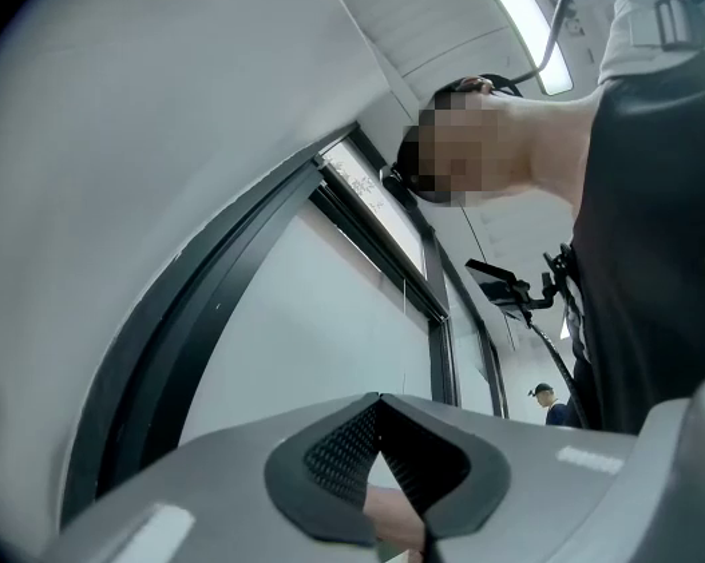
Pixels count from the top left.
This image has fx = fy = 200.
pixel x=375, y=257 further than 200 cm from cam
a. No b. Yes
a

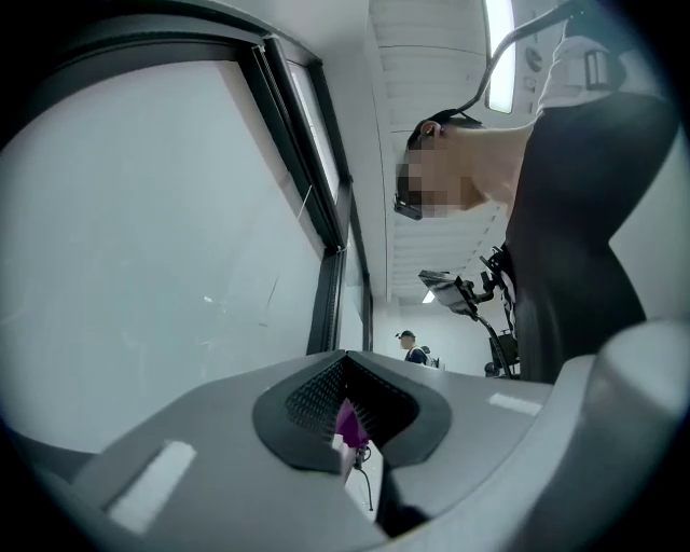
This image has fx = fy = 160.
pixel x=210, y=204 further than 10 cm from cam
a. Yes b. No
a

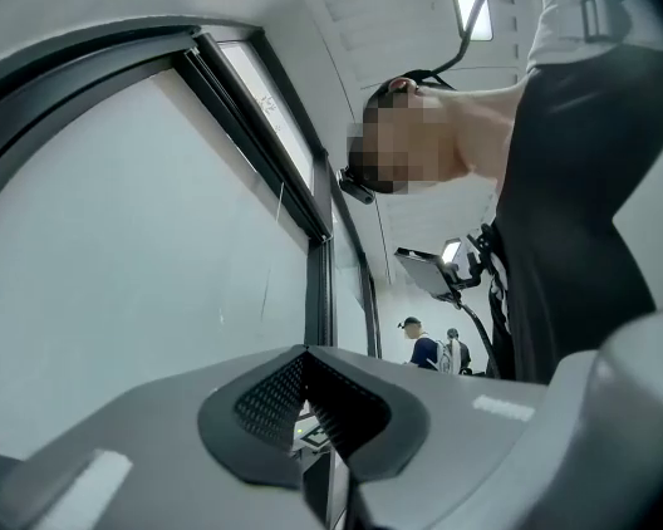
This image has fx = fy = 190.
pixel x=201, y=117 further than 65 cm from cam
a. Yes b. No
b

